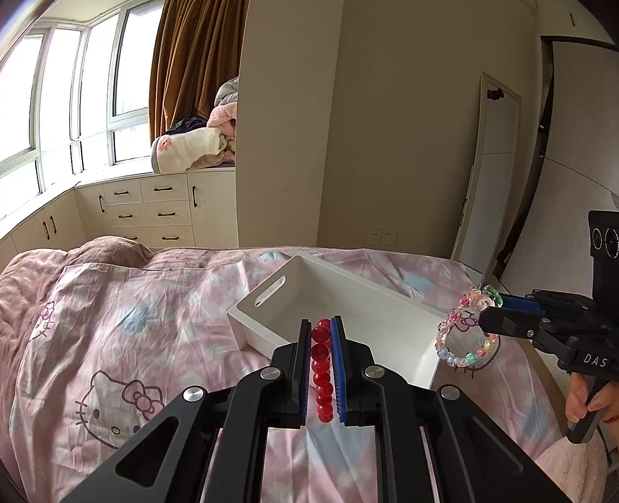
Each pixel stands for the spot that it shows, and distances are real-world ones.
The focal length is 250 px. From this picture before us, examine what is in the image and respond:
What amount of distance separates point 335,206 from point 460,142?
780 millimetres

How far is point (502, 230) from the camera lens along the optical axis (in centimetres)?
131.6

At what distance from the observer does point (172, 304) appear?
434mm

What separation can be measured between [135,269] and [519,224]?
6.713ft

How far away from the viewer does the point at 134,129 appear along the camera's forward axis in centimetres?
157.7

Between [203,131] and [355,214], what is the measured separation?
0.966 m

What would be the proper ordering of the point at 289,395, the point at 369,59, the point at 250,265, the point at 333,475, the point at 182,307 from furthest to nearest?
the point at 369,59, the point at 250,265, the point at 182,307, the point at 333,475, the point at 289,395

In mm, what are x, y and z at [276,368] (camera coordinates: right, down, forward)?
(-12, 41, 80)

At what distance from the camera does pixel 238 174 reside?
3.250 ft

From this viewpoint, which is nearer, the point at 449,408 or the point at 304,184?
the point at 449,408

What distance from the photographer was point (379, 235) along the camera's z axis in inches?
51.99

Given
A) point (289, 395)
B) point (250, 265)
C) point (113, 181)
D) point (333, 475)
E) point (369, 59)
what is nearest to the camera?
point (289, 395)

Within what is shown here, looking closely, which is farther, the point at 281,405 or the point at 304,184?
the point at 304,184

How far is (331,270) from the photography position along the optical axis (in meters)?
0.416

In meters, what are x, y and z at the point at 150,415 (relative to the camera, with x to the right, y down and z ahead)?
(-0.235, 0.234, 0.243)

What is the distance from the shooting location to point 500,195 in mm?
1210

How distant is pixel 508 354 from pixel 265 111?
42.94 inches

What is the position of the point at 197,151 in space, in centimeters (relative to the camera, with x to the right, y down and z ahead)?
(-62.0, -56.0, 119.7)

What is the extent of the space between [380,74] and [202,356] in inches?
47.57

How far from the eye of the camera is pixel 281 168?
3.266ft

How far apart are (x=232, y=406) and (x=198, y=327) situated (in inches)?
15.67

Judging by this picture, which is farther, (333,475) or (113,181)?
(113,181)

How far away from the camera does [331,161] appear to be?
1.083 meters
